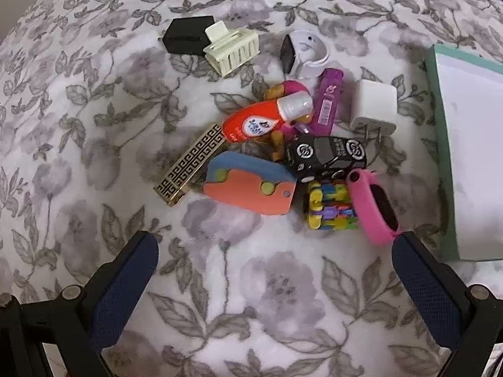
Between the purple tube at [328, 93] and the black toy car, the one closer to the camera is the black toy car.
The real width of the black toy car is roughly 3.2 cm.
